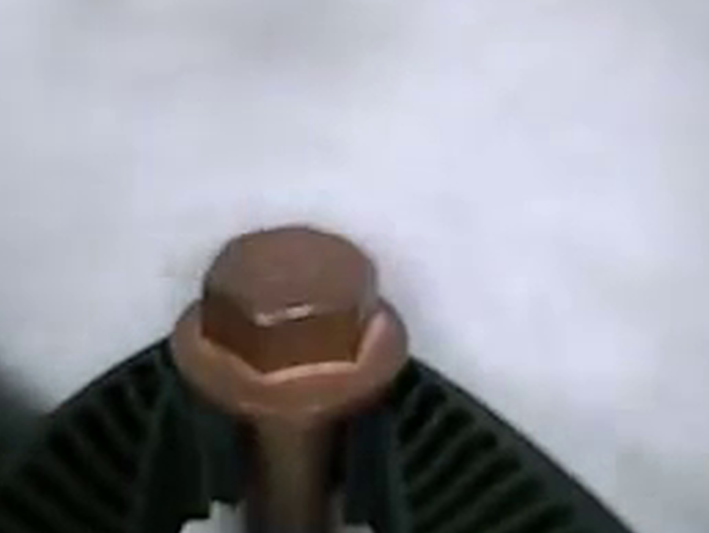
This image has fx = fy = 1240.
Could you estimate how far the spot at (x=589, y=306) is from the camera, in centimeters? about 11.7 cm
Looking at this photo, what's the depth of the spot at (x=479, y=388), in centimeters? about 12.2 cm
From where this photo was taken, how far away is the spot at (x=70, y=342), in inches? about 4.7 in
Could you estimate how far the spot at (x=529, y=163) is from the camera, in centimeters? about 11.1 cm
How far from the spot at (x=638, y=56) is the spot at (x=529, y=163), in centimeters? about 1.3 cm
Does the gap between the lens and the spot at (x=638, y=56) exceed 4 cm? yes
